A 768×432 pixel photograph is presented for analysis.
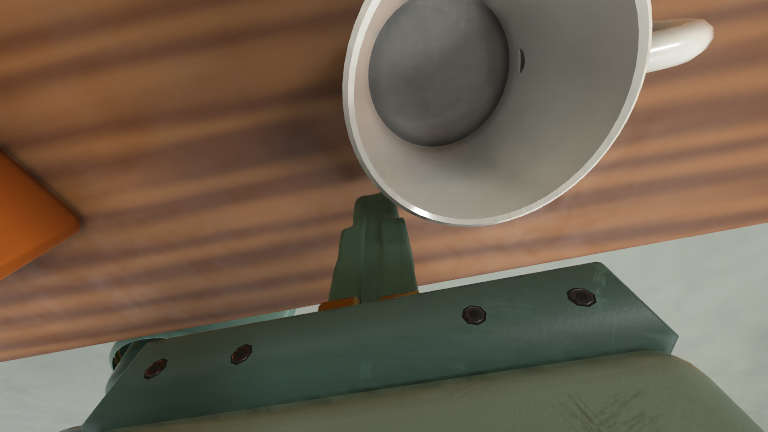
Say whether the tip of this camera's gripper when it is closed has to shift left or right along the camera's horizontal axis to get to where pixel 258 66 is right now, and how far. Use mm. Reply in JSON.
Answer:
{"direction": "left", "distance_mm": 60}

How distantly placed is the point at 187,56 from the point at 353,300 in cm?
14.8

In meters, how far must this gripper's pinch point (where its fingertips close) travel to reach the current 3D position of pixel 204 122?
0.107

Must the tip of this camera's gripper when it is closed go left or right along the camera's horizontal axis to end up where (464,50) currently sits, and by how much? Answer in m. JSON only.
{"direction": "right", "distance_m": 0.042}

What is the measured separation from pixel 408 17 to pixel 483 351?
5.48 inches

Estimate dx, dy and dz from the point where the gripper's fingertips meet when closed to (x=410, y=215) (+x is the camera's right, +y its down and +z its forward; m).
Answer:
(0.021, 0.003, 0.037)

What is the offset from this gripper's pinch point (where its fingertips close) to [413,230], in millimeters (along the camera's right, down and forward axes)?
(24, 13, 43)

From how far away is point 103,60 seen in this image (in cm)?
14.1

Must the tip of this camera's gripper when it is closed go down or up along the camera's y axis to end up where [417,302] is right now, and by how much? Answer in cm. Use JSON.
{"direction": "down", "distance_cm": 2.3}

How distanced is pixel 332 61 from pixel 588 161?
0.398 ft

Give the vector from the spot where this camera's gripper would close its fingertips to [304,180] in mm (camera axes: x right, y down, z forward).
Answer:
(-46, -19, 23)

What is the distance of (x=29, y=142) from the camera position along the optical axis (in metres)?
0.160

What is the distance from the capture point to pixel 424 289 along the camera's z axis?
1.268 meters

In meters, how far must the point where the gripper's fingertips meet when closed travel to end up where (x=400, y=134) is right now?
0.043

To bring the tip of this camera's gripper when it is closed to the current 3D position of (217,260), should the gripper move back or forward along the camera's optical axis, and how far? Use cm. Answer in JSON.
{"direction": "forward", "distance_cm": 5.2}

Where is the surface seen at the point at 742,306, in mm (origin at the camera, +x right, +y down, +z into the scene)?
(1730, 437, 1373)

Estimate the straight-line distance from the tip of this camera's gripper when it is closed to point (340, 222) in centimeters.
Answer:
4.7

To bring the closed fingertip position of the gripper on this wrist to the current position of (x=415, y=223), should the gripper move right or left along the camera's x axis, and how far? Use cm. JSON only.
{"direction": "right", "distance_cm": 2.5}

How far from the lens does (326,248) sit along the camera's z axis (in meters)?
0.202

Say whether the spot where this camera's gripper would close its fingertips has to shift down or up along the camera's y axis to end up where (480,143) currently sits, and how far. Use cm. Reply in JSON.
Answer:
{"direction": "up", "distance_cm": 3.3}
